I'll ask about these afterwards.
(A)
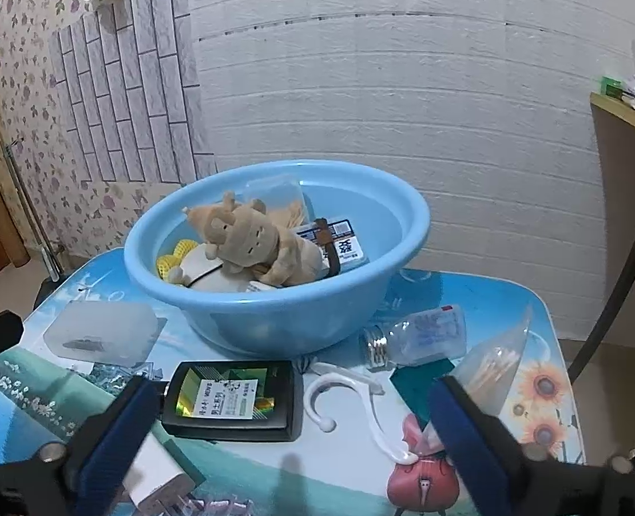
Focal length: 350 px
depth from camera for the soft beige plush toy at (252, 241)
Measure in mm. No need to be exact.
251
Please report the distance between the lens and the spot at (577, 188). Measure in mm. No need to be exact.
607
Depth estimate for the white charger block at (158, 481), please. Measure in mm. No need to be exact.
156
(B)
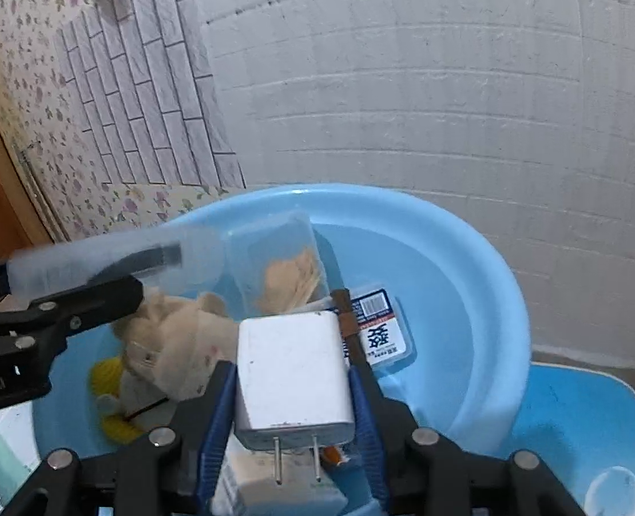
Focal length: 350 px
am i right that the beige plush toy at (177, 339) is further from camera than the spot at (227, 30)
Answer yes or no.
no
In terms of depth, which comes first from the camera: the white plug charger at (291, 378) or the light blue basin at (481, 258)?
white plug charger
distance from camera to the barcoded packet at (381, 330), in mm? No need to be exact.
211
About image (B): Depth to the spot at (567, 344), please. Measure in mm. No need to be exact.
655
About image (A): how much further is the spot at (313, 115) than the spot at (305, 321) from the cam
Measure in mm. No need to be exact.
506
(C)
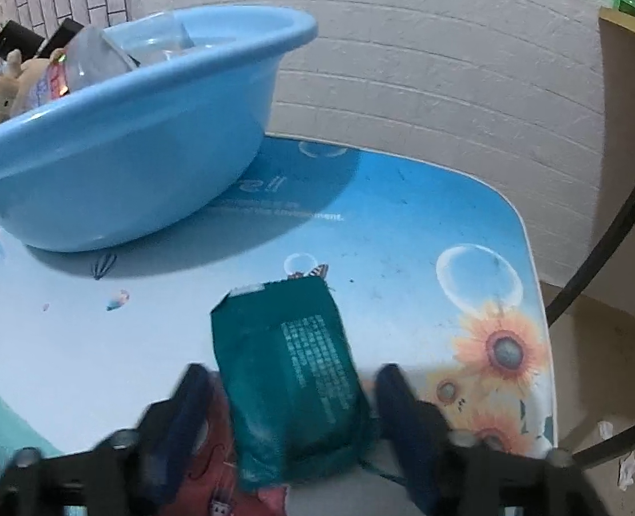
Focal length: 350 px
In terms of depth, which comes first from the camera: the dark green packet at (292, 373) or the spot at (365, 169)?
dark green packet at (292, 373)
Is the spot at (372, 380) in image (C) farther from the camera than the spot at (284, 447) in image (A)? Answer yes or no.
no
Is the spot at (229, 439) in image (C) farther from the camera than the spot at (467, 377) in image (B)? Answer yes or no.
no
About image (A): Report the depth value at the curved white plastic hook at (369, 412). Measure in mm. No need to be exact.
218
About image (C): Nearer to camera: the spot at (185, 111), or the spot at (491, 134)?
spot at (185, 111)
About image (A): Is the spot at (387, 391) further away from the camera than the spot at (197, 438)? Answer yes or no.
yes
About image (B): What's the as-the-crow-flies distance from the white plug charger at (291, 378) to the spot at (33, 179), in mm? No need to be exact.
1415
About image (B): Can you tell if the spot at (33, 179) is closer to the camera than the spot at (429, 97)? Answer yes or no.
no
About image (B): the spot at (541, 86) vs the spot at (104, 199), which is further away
spot at (104, 199)
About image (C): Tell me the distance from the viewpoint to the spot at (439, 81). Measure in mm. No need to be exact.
551
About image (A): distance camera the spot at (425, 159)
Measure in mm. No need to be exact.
710
